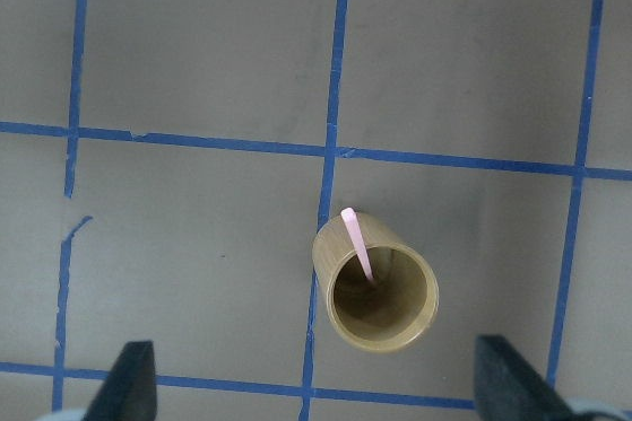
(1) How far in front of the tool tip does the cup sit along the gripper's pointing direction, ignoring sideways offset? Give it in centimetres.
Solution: 25.6 centimetres
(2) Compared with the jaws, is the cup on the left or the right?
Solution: right
